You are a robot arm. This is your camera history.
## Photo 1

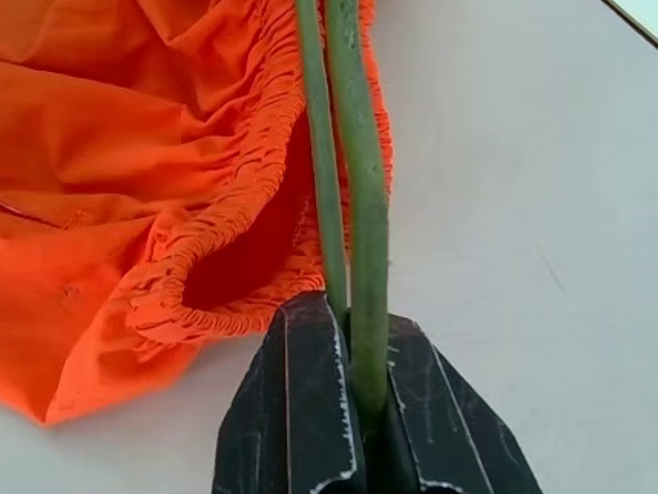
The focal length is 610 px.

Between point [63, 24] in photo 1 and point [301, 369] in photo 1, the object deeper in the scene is point [63, 24] in photo 1.
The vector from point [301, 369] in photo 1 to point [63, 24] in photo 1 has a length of 16 centimetres.
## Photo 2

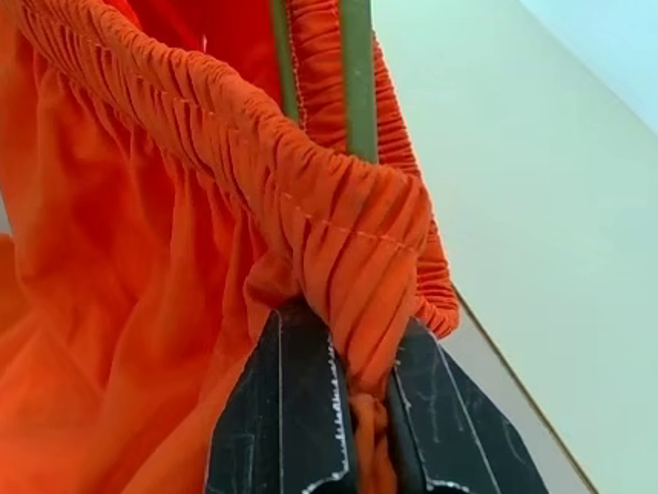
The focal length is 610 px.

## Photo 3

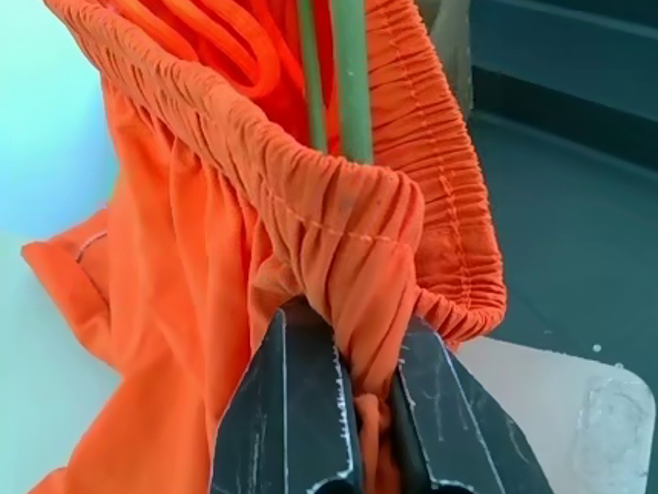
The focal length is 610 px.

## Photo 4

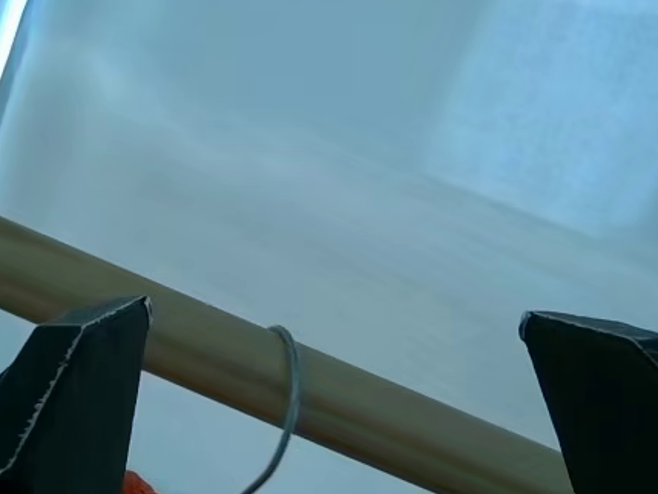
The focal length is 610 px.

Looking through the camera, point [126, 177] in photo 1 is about 16 centimetres away.
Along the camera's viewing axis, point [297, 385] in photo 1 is 6 centimetres out.
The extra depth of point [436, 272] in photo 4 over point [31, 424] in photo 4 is 64 centimetres.
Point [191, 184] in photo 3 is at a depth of 12 centimetres.
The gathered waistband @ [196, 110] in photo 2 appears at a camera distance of 9 centimetres.
